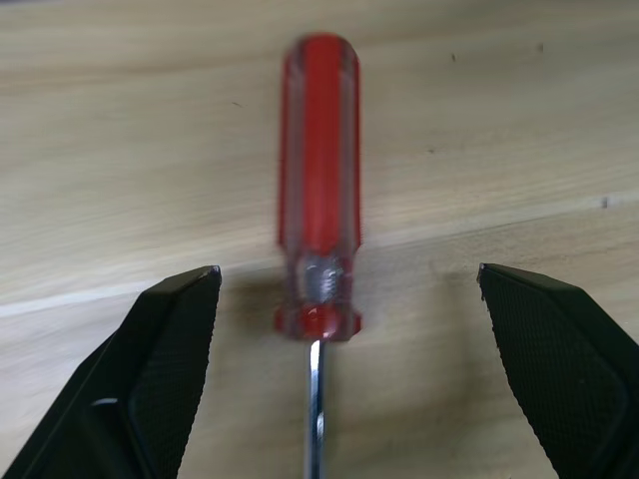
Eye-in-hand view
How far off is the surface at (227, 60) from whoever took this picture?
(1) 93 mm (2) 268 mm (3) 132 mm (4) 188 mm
3
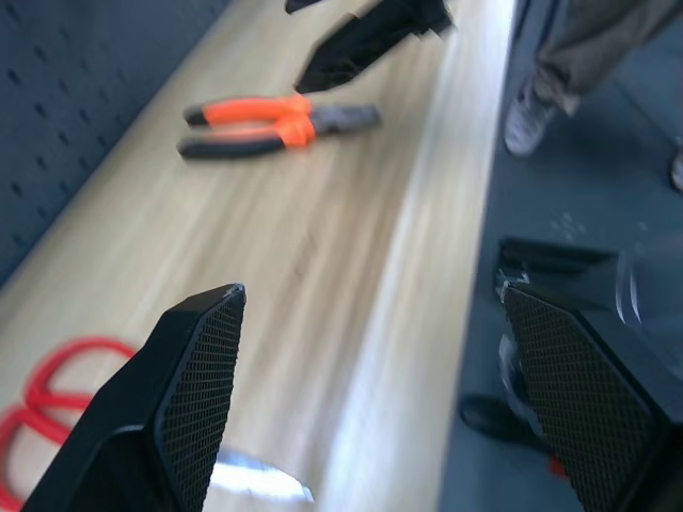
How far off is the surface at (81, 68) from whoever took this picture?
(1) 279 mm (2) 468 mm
1
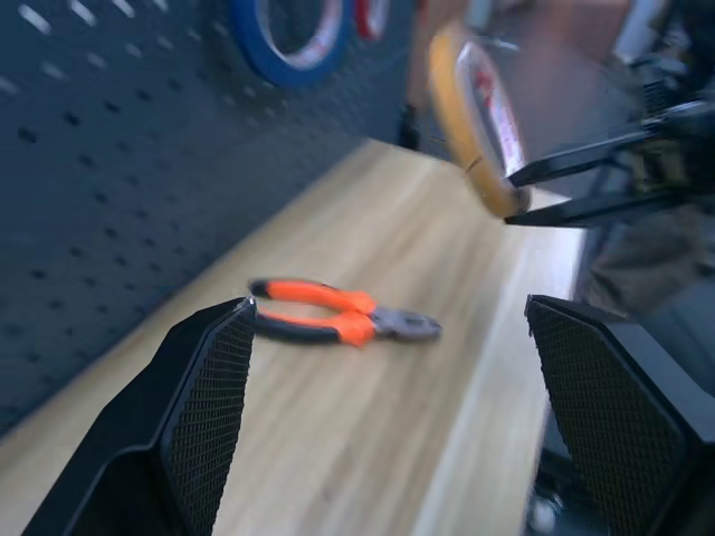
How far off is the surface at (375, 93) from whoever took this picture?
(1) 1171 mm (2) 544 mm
2
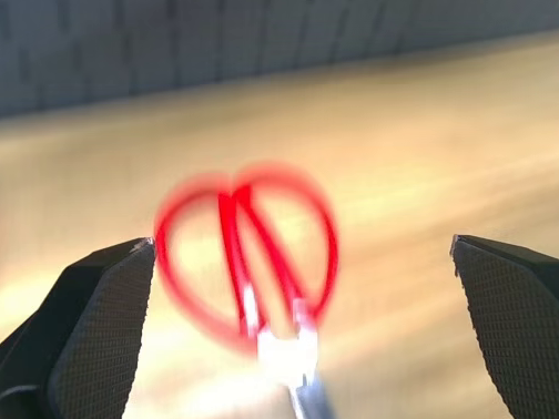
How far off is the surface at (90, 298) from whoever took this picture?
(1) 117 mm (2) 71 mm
2
